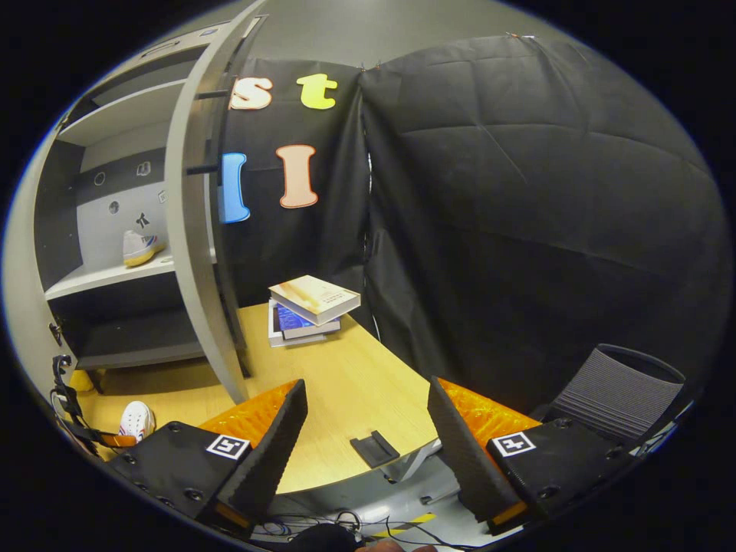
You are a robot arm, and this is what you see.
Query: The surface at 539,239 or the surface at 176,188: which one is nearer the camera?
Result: surface at 176,188
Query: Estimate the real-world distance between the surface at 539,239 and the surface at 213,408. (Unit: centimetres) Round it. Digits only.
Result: 92
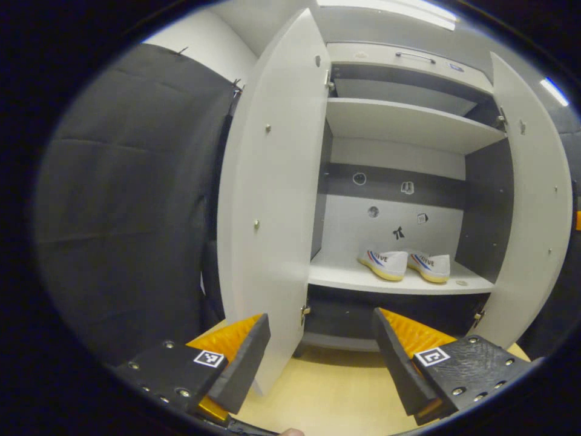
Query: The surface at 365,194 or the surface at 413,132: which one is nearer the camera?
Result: surface at 413,132
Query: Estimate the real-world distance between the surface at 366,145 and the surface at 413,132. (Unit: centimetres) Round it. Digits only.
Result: 18
